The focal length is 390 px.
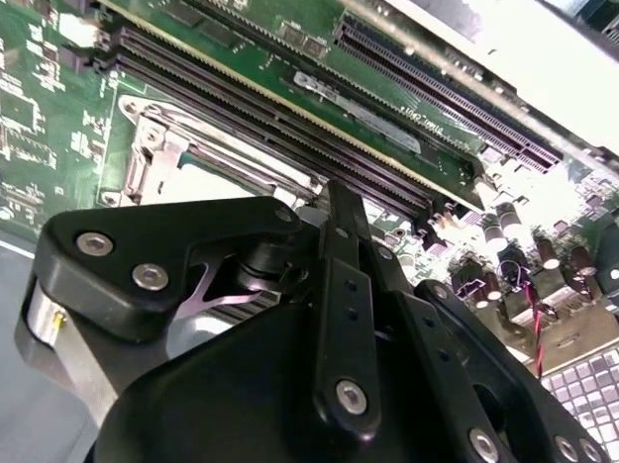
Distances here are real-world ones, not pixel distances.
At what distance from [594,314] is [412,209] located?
0.298 feet

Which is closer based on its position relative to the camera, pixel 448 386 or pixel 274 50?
pixel 448 386

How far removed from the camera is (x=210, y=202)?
0.338 feet

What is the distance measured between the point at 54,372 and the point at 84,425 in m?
0.136

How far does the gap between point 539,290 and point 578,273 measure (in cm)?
1.8

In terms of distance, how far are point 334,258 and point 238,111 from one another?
3.17 inches

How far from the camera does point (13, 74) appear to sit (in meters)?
0.155

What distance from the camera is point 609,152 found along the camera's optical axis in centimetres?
7.1

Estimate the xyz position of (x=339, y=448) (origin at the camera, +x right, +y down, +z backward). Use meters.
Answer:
(0.005, 0.034, -0.061)

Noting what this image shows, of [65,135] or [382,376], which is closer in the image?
[382,376]

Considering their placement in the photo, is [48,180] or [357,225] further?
[48,180]

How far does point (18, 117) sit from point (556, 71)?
7.81 inches

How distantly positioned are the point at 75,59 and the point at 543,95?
0.135m

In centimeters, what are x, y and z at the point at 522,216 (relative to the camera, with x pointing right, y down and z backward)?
(9.1, -0.7, -16.6)

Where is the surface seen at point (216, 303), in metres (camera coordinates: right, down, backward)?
(-0.025, 0.019, -0.105)

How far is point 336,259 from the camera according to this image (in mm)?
100

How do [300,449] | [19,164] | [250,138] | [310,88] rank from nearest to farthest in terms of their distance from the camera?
[300,449], [310,88], [250,138], [19,164]

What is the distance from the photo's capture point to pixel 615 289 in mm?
160

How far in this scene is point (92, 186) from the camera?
18.9 cm

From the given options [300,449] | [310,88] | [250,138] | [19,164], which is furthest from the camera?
[19,164]

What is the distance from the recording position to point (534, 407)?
8.8cm

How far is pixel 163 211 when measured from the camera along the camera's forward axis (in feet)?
0.298

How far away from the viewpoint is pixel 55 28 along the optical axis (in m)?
0.140
